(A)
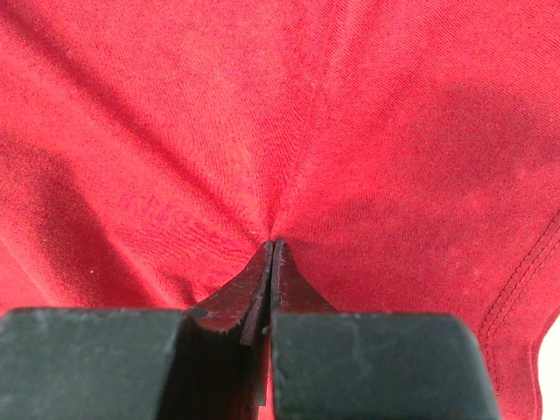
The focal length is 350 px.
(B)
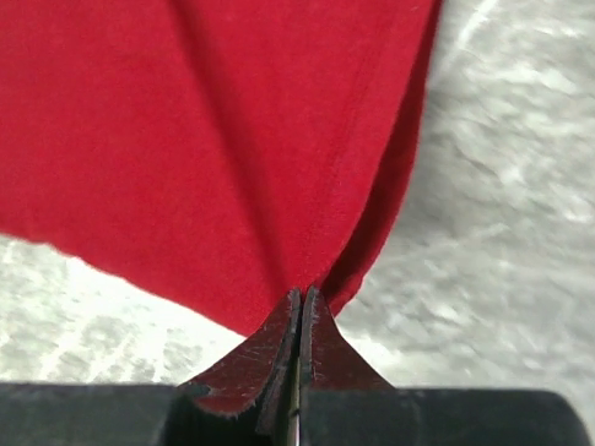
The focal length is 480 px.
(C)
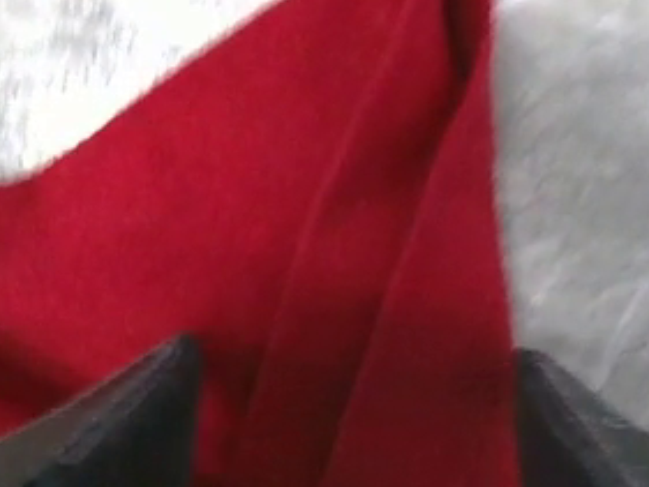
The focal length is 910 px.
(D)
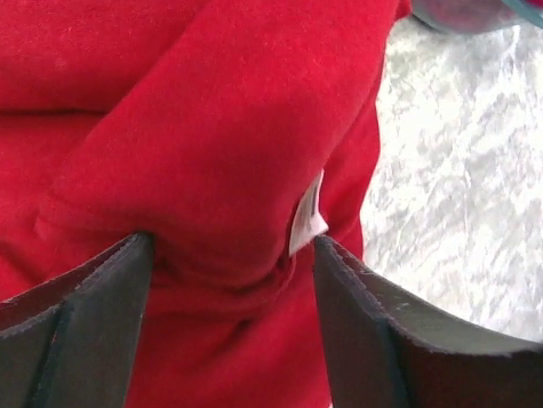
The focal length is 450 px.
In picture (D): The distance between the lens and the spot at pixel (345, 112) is 14.7 cm.
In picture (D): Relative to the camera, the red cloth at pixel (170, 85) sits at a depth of 12.9 cm.
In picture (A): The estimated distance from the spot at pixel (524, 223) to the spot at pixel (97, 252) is 17.7 cm.
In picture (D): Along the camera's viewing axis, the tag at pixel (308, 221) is 16.6 cm out.
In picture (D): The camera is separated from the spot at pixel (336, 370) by 10.9 cm.
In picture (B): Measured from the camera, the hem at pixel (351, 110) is 27.6 cm away.
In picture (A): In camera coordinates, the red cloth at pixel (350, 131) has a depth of 12.6 cm.
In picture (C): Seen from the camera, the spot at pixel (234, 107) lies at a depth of 15.7 cm.
